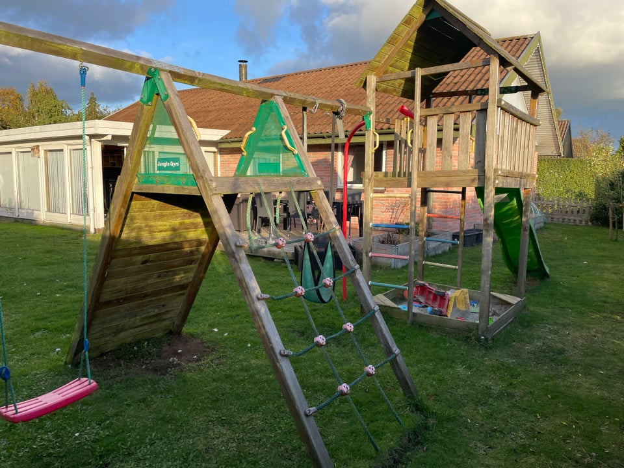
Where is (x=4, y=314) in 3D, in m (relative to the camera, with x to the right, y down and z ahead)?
(-3.89, 1.02, 6.00)

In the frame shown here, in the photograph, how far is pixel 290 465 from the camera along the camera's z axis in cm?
306

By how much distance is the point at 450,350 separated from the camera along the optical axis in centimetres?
514

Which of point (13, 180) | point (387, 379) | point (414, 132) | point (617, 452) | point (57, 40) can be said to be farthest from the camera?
point (13, 180)

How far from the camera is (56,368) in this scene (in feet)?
14.3

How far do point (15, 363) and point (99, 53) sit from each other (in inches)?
126

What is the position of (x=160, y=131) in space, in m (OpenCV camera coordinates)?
(-1.14, -0.77, 3.55)

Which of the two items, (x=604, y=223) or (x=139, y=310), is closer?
(x=139, y=310)

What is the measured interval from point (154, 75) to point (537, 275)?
7.70 meters

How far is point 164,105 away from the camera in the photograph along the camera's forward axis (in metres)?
3.32

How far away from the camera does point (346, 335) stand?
18.2 feet

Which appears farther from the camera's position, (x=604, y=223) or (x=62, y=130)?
(x=604, y=223)

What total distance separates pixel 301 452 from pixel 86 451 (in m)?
1.44

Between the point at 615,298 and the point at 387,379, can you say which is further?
the point at 615,298

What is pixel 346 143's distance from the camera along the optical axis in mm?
6484

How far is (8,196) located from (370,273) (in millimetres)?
15541

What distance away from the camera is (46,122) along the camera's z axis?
36594 mm

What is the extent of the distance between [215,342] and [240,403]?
1.45 meters

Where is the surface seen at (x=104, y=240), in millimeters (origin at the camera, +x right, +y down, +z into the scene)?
(-1688, 50, 3850)

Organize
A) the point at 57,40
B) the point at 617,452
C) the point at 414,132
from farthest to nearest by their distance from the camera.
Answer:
the point at 414,132 > the point at 617,452 > the point at 57,40

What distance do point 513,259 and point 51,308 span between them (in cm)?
719

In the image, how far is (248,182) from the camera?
335cm

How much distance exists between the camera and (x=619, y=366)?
478cm
